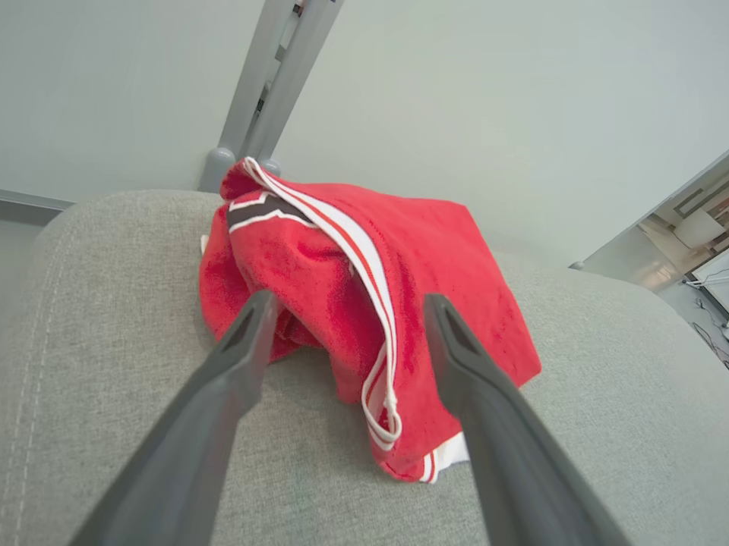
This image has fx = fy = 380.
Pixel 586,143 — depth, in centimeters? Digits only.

72.9

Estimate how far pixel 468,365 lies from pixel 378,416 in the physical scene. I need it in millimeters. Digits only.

87

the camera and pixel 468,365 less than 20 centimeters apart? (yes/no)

Yes.

